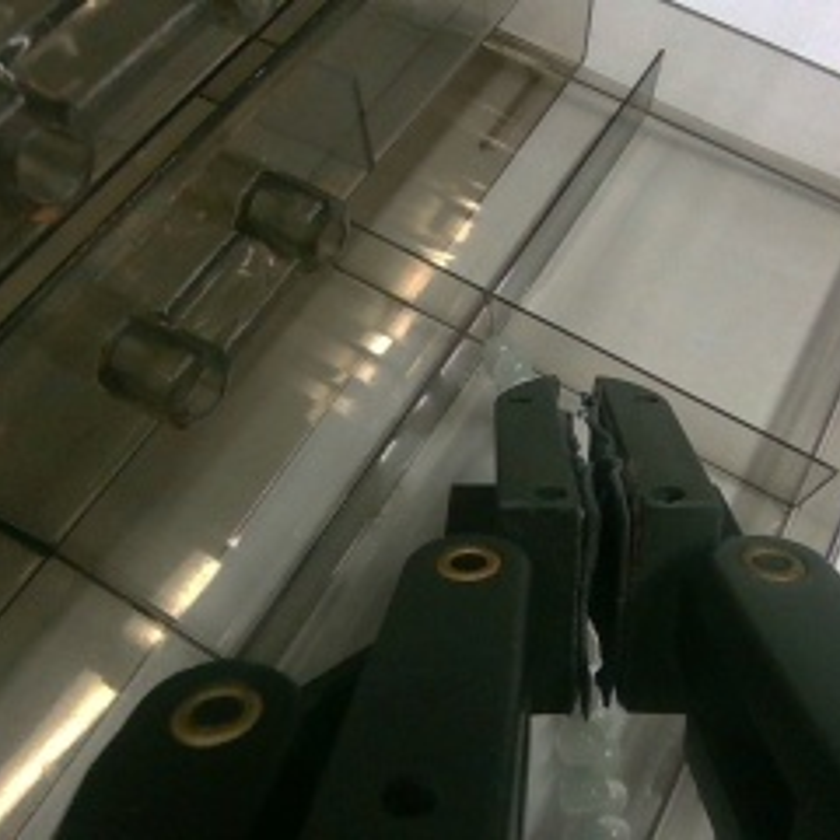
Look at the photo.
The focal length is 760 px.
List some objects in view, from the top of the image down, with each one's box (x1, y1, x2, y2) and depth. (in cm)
clear plastic object: [98, 172, 350, 427]; 8.5 cm
clear plastic object: [483, 336, 539, 392]; 14.5 cm

